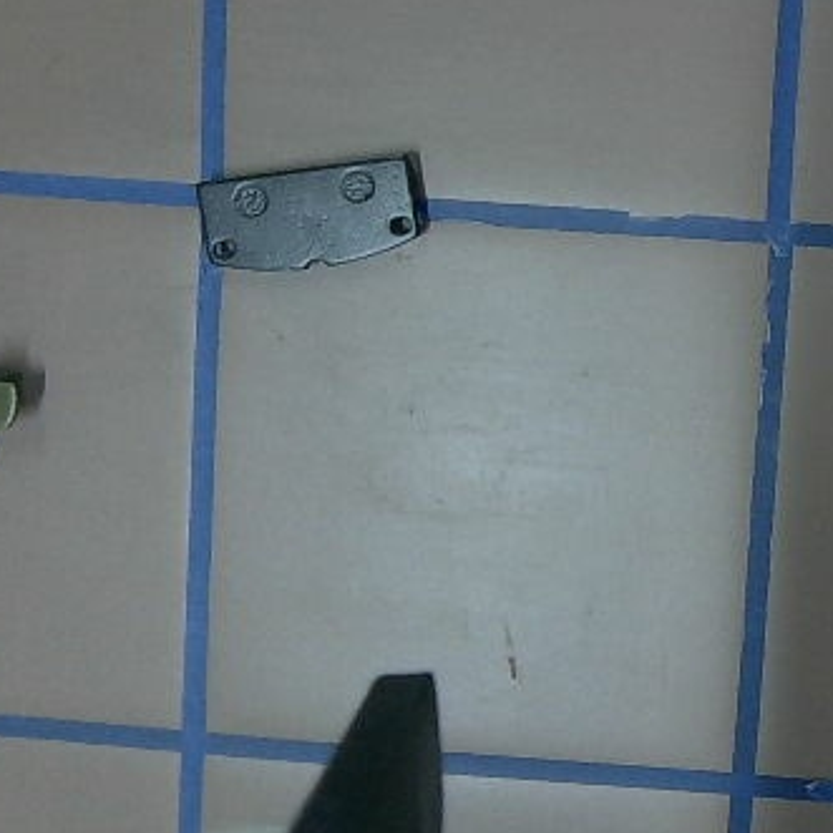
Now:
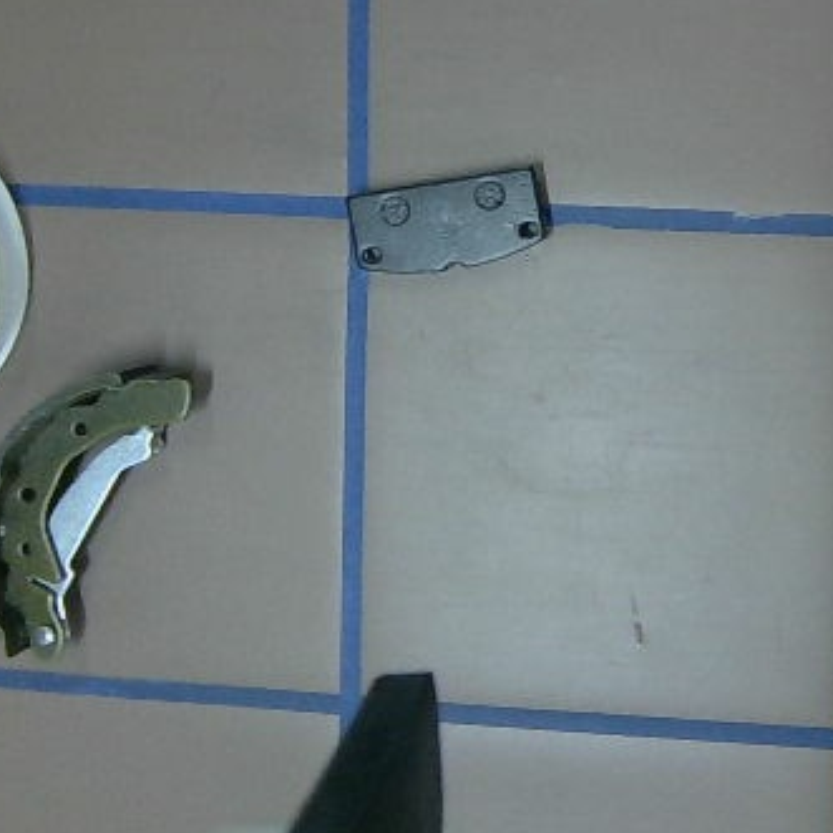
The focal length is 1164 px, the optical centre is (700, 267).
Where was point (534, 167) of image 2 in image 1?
[409, 157]
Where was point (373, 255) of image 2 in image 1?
[227, 249]
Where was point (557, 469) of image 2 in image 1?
[428, 488]
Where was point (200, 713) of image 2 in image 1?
[27, 748]
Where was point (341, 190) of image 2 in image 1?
[191, 176]
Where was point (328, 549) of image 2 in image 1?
[172, 572]
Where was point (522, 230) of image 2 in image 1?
[393, 225]
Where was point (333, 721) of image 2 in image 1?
[174, 758]
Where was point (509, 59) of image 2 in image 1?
[382, 35]
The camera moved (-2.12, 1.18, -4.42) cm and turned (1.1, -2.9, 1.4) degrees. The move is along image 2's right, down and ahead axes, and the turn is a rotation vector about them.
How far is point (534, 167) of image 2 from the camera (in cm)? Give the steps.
Same point in image 1: (409, 157)
Lens distortion: small
Without the rotation = (409, 157) rotated by (-1.1, 2.9, -1.4) degrees = (469, 187)
Disparity in x = 469 - 534 = -65 px
Pixels from centre = 469 - 700 = -231 px
Depth = (focal length × move right - pixels from centre × move ahead) / disparity = (1164 × (-2.12) - (-231) × (-4.42)) / (-65) = (-2467.68 - 1021.02) / (-65) = -3488.7 / (-65) = 53.7 cm
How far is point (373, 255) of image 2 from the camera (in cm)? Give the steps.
Same point in image 1: (227, 249)
Lens distortion: small
Without the rotation = (227, 249) rotated by (-1.1, 2.9, -1.4) degrees = (294, 282)
Disparity in x = 294 - 373 = -79 px
Pixels from centre = 294 - 700 = -406 px
Depth = (focal length × move right - pixels from centre × move ahead) / disparity = (1164 × (-2.12) - (-406) × (-4.42)) / (-79) = (-2467.68 - 1794.52) / (-79) = -4262.2 / (-79) = 54.0 cm
